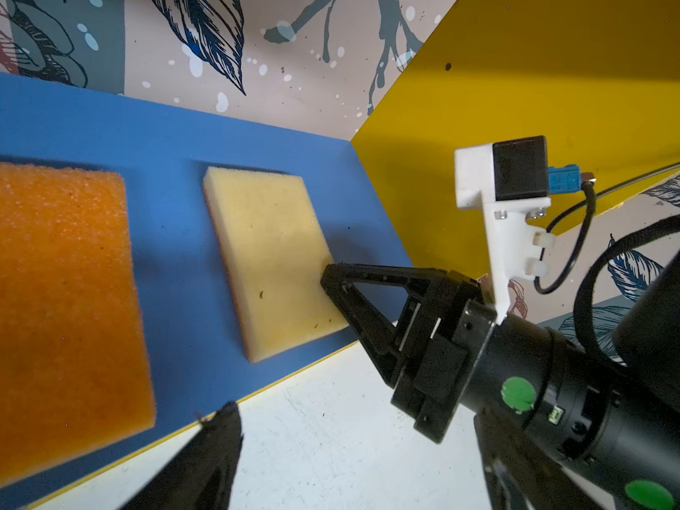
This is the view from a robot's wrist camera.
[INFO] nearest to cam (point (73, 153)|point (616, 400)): point (616, 400)
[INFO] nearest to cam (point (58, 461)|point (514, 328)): point (58, 461)
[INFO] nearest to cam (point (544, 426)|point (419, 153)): point (544, 426)
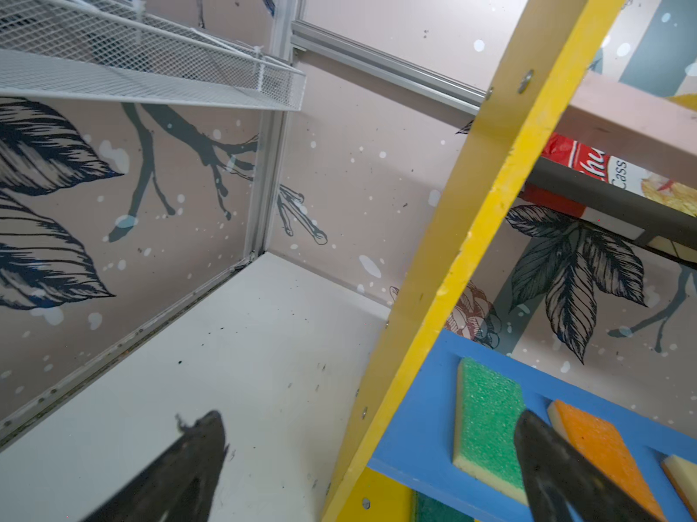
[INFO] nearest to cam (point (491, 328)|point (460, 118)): point (460, 118)
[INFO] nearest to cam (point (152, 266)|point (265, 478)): point (265, 478)
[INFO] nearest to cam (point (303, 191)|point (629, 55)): point (629, 55)
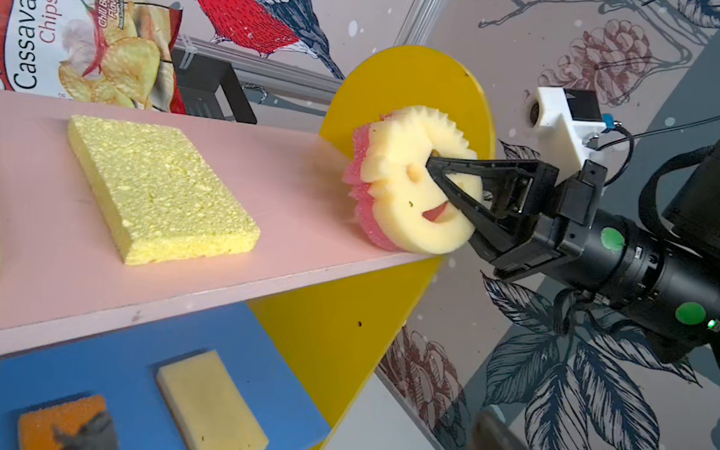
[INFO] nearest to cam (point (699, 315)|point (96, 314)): point (96, 314)
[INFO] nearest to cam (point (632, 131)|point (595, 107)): point (595, 107)
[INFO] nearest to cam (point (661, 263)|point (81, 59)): point (661, 263)
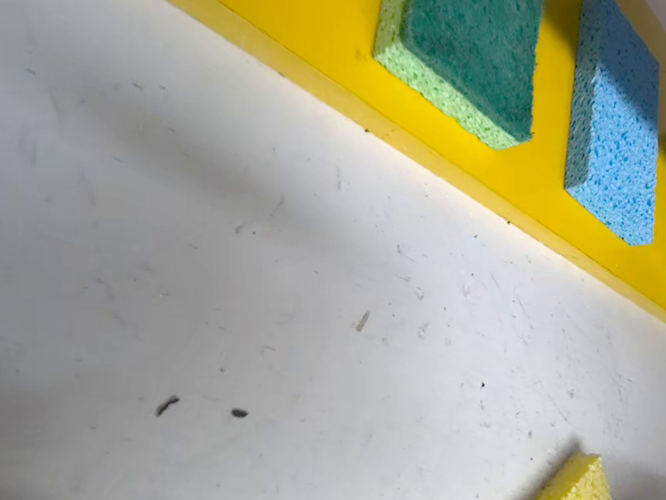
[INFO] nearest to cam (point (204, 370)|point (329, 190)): point (204, 370)
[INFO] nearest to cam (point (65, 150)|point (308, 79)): point (65, 150)
